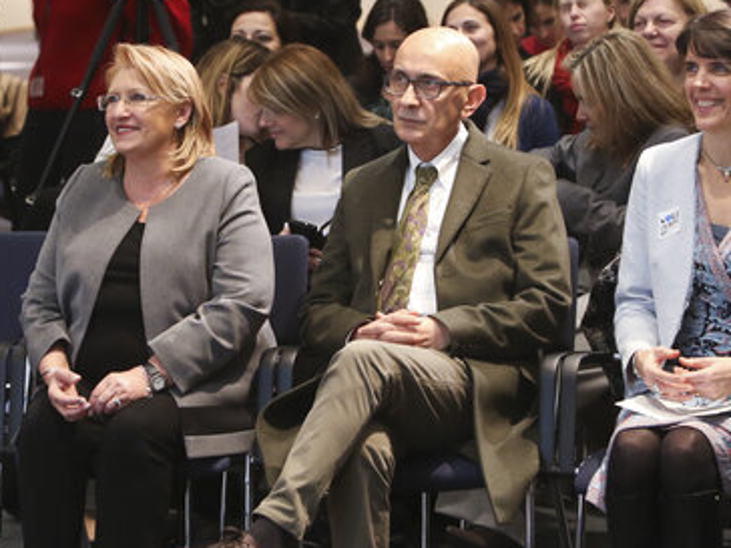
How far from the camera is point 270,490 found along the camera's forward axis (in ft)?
12.8

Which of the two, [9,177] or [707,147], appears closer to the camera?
[707,147]

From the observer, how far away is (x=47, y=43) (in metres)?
6.52

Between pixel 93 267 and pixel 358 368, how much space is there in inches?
28.4

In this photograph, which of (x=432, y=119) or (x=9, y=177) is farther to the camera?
(x=9, y=177)

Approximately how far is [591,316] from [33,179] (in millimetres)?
2741

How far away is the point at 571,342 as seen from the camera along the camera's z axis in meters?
4.21

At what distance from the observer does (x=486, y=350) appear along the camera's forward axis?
402cm

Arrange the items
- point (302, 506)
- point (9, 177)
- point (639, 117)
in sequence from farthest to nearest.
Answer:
1. point (9, 177)
2. point (639, 117)
3. point (302, 506)

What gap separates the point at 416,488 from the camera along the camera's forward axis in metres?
3.89

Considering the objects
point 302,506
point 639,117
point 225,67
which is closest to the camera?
point 302,506

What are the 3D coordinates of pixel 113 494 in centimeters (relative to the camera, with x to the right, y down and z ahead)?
(-50, 44, 390)

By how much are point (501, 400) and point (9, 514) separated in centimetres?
180

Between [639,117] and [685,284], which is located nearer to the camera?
[685,284]

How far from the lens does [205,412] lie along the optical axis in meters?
4.09

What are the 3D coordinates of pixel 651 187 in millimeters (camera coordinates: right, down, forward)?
(586, -177, 4010)

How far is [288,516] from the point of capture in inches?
146

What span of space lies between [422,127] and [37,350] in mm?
960

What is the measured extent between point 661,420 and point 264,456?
81cm

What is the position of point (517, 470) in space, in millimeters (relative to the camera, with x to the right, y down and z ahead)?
(301, 390, 3884)

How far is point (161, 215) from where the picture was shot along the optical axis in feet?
13.9

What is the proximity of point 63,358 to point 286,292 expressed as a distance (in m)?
0.60

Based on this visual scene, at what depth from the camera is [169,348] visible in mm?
4066
